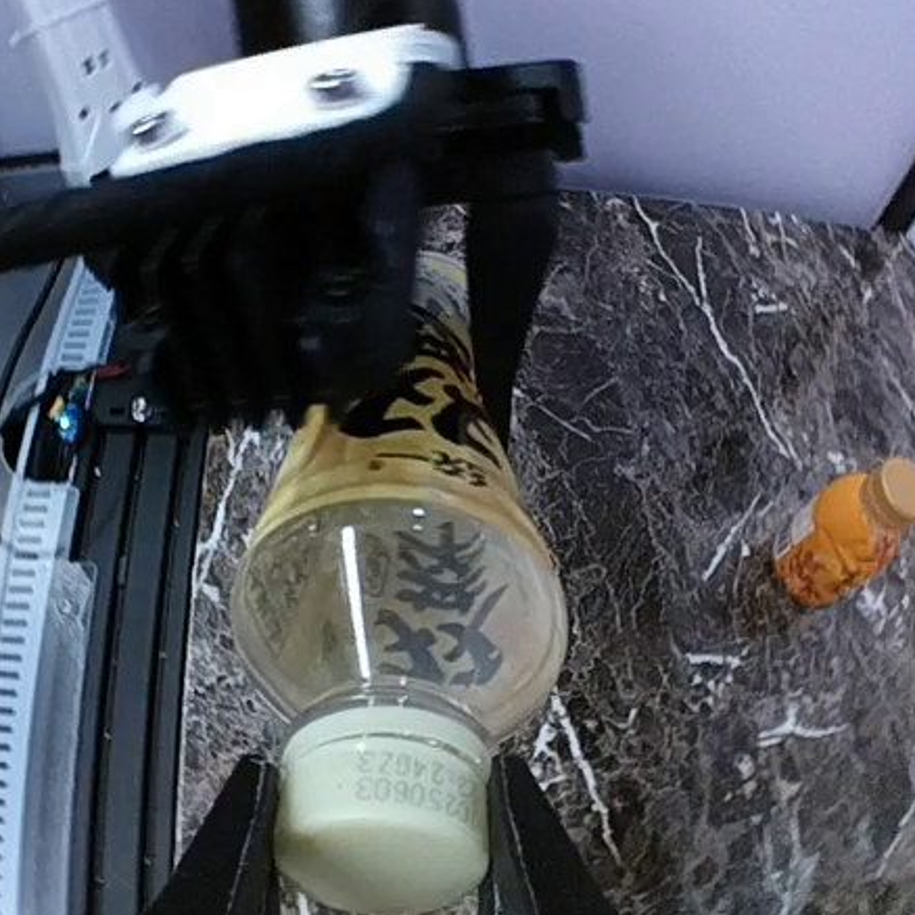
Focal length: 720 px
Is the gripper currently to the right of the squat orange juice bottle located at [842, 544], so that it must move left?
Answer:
No.
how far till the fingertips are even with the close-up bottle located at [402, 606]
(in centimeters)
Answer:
I'd say 2.4 centimeters.
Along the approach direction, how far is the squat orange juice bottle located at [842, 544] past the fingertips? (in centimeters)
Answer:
Estimated 23.2 centimeters.
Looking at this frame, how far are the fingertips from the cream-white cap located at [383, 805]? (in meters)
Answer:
Estimated at 0.014 meters.
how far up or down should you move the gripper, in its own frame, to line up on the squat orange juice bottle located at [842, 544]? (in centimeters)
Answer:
Shift 13.0 centimeters down.
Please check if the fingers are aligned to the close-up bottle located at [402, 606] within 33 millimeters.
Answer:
Yes.
